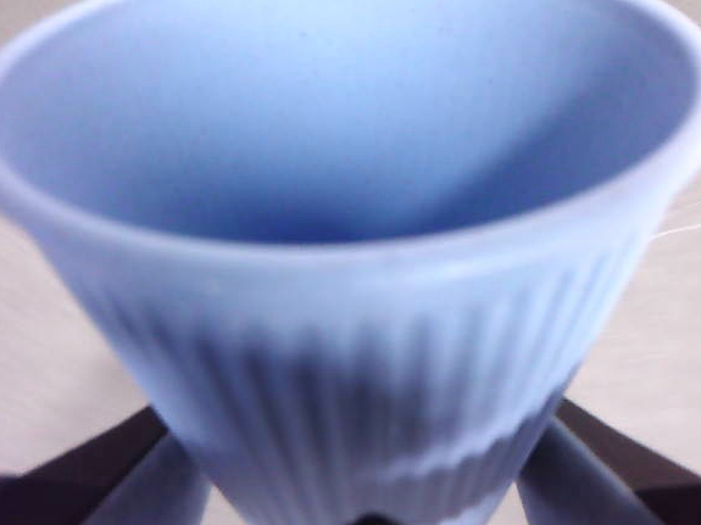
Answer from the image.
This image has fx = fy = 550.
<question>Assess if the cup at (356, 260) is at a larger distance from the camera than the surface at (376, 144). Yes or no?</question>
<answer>No</answer>
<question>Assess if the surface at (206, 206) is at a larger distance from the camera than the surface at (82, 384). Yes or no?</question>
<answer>No</answer>
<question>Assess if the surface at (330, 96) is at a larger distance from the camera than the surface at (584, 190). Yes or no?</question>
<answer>Yes</answer>
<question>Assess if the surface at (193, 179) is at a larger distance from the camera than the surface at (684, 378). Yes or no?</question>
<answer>No</answer>
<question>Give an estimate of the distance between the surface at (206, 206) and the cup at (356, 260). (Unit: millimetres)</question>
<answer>65</answer>
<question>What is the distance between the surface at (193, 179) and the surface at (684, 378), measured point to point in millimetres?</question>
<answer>413</answer>
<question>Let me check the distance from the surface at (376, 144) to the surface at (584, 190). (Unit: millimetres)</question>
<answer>44</answer>
